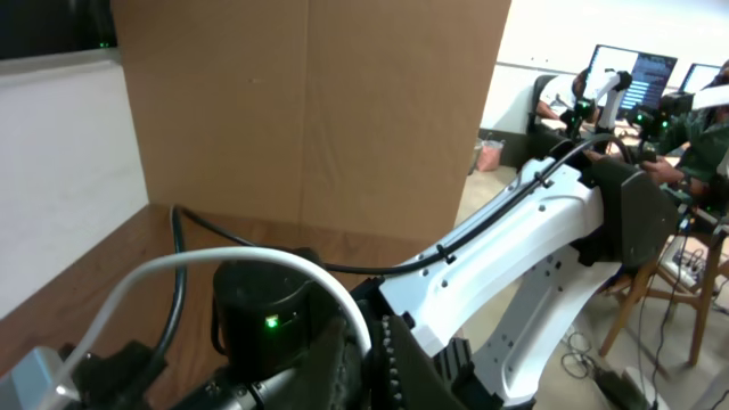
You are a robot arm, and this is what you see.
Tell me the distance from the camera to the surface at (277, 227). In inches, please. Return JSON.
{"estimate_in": 38.5}
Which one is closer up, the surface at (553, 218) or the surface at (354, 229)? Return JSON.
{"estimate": "surface at (553, 218)"}
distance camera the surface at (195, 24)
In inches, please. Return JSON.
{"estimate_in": 30.9}
